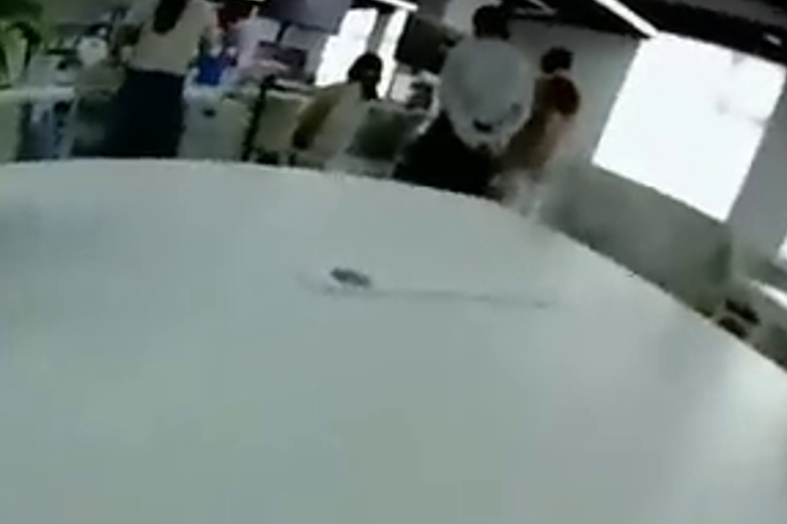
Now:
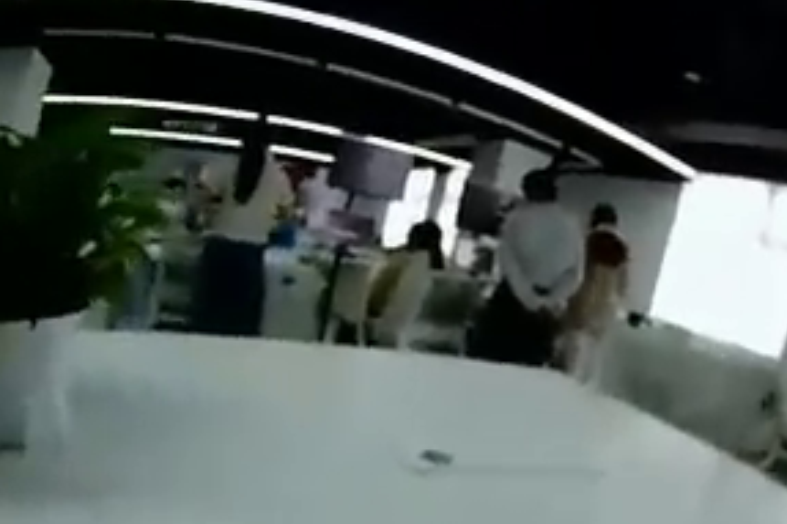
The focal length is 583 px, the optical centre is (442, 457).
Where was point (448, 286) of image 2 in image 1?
[381, 118]
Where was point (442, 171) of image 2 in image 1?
[385, 12]
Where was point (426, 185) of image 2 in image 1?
[366, 24]
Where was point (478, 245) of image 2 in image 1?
[417, 80]
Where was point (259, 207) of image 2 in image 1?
[180, 37]
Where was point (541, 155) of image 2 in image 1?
out of view
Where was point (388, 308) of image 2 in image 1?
[315, 140]
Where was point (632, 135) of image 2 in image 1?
out of view
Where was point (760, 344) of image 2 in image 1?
[708, 206]
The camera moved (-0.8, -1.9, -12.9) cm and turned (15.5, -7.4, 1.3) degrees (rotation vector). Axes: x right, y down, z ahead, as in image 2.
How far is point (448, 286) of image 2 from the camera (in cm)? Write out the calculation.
Match in image 1: (381, 118)
Lens distortion: too large to triangulate
Depth ≈ 269.1 cm
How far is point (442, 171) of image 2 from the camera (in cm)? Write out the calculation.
Match in image 1: (385, 12)
Lens distortion: too large to triangulate
Depth ≈ 489.9 cm
